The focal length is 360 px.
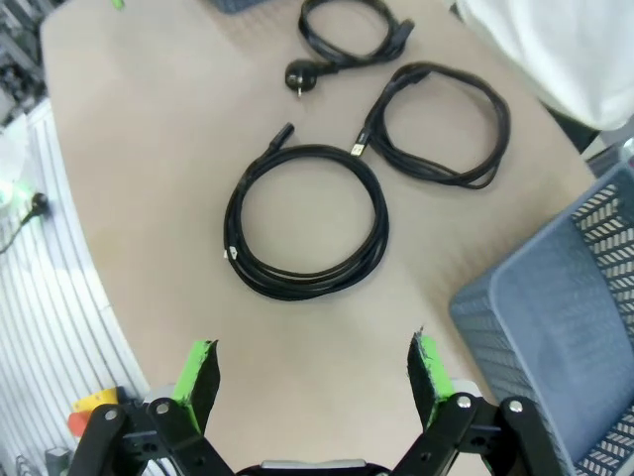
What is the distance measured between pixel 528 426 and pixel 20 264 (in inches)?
29.04

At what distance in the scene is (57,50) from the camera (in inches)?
17.65

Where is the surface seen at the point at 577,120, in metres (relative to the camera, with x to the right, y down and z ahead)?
(0.347, -0.168, 0.375)

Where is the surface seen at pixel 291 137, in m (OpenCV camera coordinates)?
(-0.031, -0.121, 0.391)

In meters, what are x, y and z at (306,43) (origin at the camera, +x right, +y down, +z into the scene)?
(-0.018, -0.269, 0.426)

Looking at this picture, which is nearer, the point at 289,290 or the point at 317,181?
the point at 289,290

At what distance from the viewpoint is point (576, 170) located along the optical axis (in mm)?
375

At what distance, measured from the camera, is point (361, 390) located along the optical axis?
330mm

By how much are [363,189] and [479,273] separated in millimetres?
152

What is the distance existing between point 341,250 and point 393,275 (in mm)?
58

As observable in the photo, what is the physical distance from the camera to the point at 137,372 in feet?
1.506

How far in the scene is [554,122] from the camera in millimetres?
390

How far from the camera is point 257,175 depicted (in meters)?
0.371

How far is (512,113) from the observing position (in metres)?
0.393

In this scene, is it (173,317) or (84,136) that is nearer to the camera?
(173,317)

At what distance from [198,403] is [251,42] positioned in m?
0.468

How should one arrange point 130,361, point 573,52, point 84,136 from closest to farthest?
point 573,52, point 84,136, point 130,361

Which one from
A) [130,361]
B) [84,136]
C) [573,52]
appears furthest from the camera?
[130,361]

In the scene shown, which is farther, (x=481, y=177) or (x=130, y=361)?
(x=130, y=361)

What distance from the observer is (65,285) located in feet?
1.603

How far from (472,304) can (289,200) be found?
20.8 cm

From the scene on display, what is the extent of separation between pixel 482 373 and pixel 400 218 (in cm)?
18.3

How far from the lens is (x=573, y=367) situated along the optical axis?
0.321m
